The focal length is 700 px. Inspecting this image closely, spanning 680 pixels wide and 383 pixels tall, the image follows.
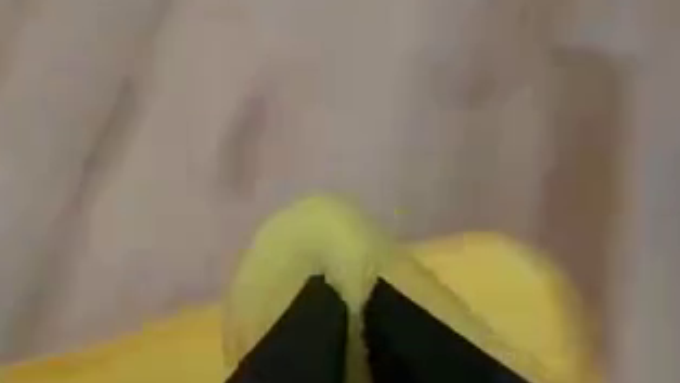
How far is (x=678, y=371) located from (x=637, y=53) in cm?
12.4

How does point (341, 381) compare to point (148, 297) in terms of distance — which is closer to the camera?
point (341, 381)

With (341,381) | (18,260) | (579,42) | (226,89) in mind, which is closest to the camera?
(341,381)

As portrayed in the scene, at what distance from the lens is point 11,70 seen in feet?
0.749

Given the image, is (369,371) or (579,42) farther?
(579,42)

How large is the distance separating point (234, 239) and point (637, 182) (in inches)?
5.88

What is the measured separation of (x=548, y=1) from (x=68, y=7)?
7.31 inches

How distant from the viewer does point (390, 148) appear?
249 mm

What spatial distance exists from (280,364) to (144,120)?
174 millimetres

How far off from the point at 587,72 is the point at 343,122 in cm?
10.2

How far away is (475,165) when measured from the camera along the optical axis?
0.832 feet

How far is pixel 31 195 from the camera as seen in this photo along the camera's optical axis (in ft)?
0.703

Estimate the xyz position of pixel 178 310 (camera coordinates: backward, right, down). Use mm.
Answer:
(-211, -49, 36)

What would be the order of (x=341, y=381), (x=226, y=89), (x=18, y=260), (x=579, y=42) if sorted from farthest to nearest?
(x=579, y=42) → (x=226, y=89) → (x=18, y=260) → (x=341, y=381)

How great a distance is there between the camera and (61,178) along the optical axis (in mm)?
219

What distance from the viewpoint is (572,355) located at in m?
0.230

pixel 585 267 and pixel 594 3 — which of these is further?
pixel 594 3

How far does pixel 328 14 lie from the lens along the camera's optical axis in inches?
10.40

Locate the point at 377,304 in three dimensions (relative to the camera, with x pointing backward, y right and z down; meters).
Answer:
(-0.094, 0.005, 0.015)

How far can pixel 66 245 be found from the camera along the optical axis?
0.693ft

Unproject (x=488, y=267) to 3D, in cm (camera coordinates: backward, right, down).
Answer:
(-22.8, 4.6, 2.4)

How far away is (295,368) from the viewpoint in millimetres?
73

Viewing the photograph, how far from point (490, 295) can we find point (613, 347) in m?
0.052
